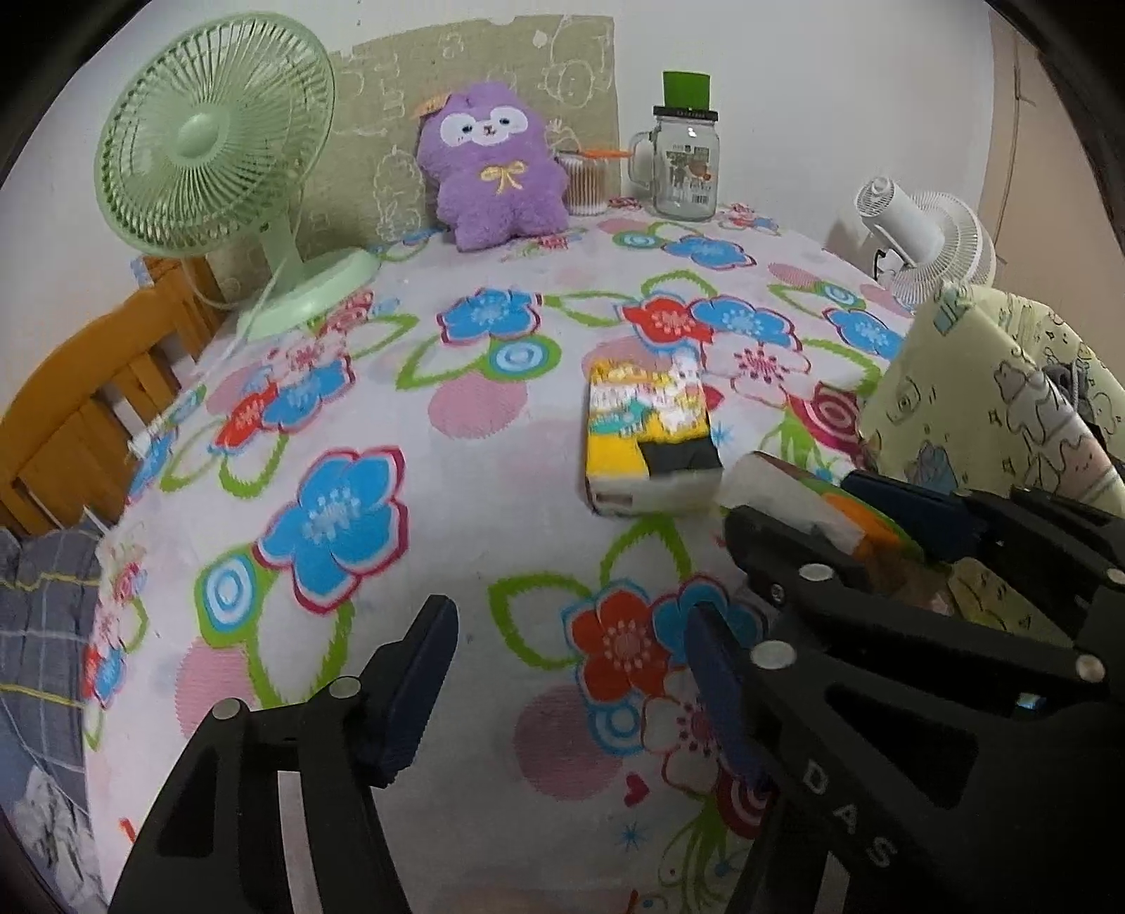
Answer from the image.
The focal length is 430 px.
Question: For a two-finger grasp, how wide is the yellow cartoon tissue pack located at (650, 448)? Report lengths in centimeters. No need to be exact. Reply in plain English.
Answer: Edge to edge, the yellow cartoon tissue pack located at (650, 448) spans 5cm.

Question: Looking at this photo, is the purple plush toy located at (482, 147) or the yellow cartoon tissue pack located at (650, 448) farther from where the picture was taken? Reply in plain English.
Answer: Between the purple plush toy located at (482, 147) and the yellow cartoon tissue pack located at (650, 448), the one lying at greater depth is the purple plush toy.

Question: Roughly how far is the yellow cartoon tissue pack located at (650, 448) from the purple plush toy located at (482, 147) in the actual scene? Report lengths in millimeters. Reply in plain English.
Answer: Between the yellow cartoon tissue pack located at (650, 448) and the purple plush toy located at (482, 147), the distance is 372mm.

